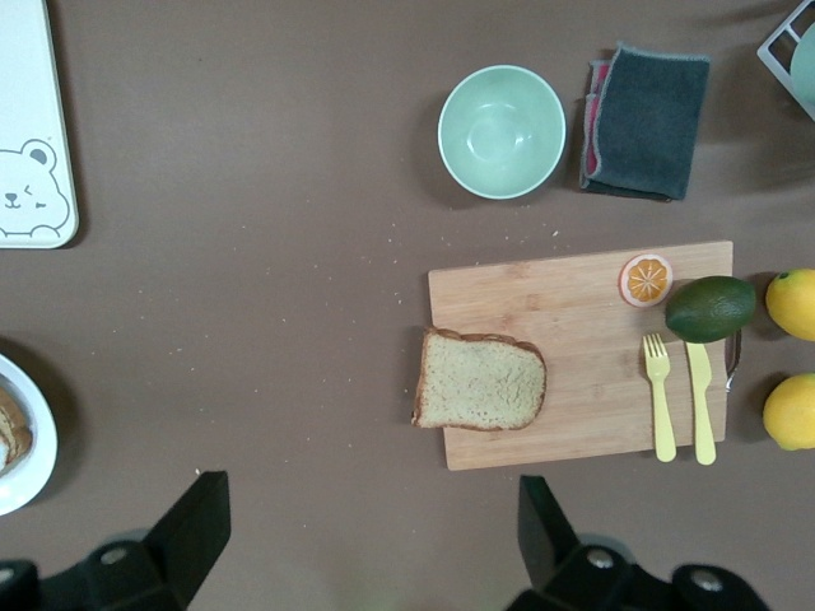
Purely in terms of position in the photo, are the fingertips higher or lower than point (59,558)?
Higher
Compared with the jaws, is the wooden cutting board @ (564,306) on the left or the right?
Right
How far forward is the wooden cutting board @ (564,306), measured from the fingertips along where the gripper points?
Approx. 14.9 in
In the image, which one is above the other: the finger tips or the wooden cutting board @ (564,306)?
The wooden cutting board @ (564,306)
